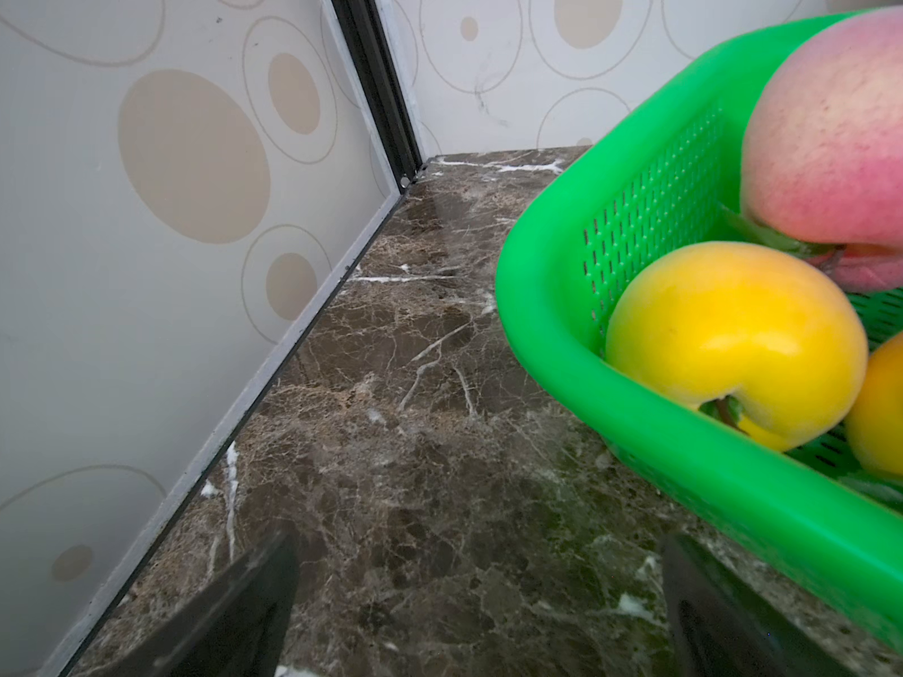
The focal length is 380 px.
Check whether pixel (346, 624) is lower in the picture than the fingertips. Yes.
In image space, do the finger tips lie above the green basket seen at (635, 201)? No.
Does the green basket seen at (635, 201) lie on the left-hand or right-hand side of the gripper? Right.
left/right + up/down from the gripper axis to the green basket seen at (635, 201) 7.3 centimeters to the right, 6.2 centimeters up.
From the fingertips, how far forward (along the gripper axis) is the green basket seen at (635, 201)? 11.9 centimeters.
